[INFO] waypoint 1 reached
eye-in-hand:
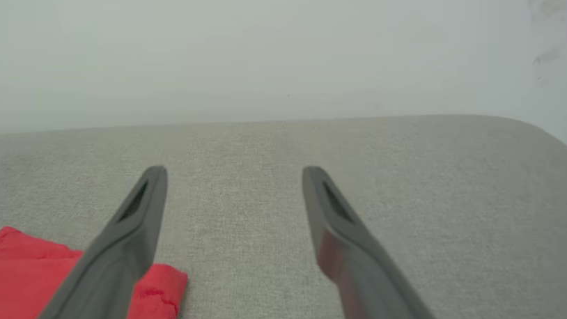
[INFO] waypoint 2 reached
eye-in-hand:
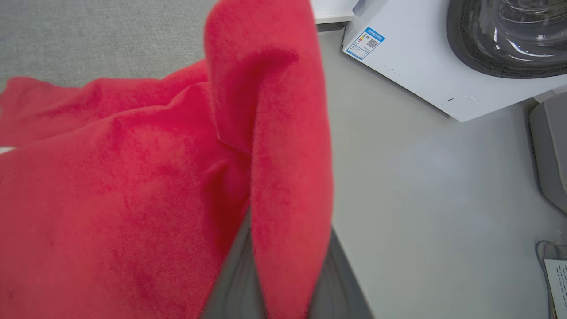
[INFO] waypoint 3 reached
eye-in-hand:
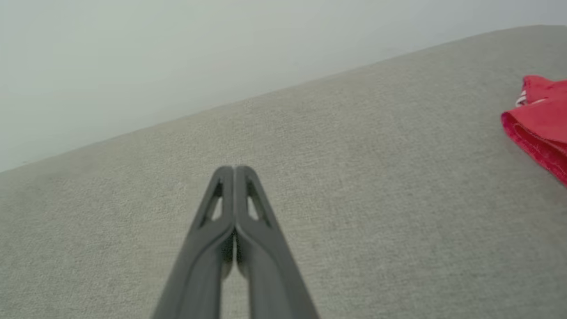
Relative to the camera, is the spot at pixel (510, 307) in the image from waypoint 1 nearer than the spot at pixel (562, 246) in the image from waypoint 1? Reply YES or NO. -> YES
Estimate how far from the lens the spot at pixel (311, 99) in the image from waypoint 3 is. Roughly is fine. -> Looks like 433 millimeters.
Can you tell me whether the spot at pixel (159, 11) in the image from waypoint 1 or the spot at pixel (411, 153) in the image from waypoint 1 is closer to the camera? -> Closer: the spot at pixel (411, 153) in the image from waypoint 1
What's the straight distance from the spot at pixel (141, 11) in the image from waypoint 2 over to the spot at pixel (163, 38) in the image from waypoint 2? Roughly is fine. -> I get 31 millimeters.
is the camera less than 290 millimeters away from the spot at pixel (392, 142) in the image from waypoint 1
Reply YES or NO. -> NO
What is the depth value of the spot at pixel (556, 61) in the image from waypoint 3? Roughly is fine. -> Estimated at 376 millimeters.
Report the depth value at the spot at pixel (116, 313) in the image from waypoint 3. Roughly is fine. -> Looks like 243 millimeters.
